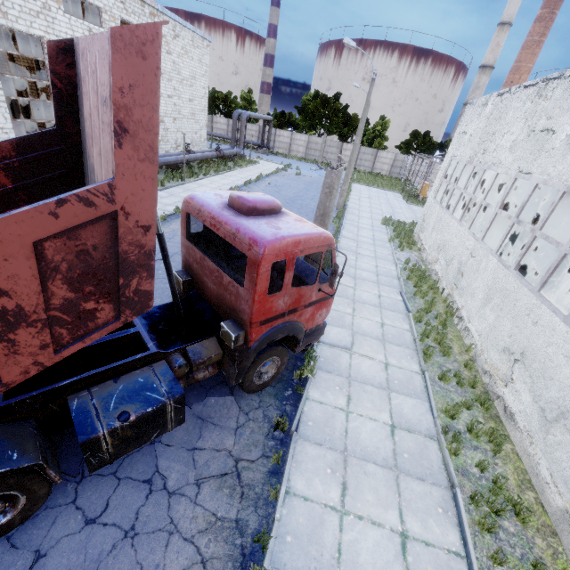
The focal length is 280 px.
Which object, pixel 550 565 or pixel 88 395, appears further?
pixel 550 565

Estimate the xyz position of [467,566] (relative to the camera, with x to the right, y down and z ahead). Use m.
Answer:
(2.80, 4.34, 4.39)

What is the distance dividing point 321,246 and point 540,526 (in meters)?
6.32

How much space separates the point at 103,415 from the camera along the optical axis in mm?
3904

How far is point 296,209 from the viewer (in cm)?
2038

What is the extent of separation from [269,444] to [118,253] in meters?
4.52

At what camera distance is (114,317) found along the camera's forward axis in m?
3.14

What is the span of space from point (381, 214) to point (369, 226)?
15.9 feet

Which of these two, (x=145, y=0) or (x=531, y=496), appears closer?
(x=531, y=496)

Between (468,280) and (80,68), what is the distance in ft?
39.1

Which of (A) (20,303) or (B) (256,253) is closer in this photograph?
(A) (20,303)

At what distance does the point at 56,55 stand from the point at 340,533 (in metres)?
8.16

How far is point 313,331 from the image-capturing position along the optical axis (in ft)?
21.6

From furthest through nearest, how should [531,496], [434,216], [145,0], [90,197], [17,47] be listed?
[17,47], [145,0], [434,216], [531,496], [90,197]

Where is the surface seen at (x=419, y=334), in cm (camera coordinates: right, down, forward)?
(453, 166, 958)

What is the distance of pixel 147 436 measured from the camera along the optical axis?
433 centimetres

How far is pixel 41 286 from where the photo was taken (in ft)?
8.34

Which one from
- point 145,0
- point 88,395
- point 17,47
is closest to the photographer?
point 88,395

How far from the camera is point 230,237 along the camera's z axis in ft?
16.0

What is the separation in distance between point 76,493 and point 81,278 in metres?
3.81

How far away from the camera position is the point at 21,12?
14.5m

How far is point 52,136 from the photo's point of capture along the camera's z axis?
4309mm

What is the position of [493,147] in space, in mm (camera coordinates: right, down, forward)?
(8347, -5500, 11391)
